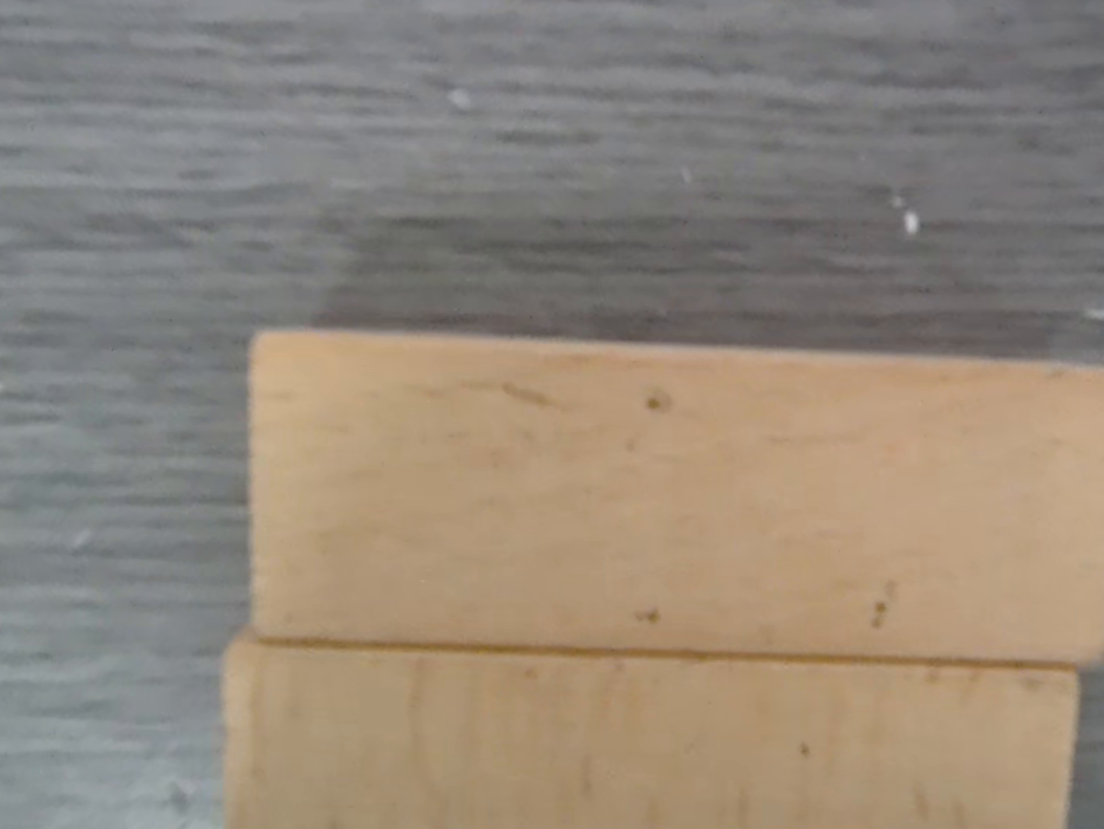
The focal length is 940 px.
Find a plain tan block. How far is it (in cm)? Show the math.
Location: (452, 791)
Edge pixels: (227, 784), (1065, 815)
Size in pixels = √((1065 - 227)² + (815 - 784)²) = 839 px
True size ≈ 6.9 cm
Depth = focal length · true size / size in pixels = 940 · 6.9 / 839 = 7.7 cm
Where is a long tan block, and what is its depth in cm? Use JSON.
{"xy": [544, 495], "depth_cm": 7.5}
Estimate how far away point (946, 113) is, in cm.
8.9
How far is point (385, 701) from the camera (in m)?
0.075
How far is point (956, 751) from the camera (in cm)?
7.8
